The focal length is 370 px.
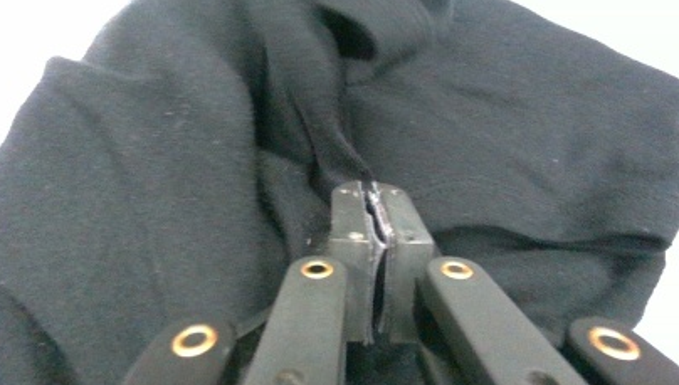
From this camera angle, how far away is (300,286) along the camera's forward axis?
0.07 m

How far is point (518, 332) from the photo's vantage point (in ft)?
0.19

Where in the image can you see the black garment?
(525, 142)

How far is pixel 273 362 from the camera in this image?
0.05m

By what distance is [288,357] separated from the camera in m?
0.05

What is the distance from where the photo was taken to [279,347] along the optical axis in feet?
0.18

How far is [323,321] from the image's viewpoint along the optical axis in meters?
0.06

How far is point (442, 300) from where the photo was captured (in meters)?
0.07

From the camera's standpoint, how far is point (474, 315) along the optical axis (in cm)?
6.3

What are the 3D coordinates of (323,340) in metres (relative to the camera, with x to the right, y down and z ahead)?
(-0.003, 0.023, 0.057)
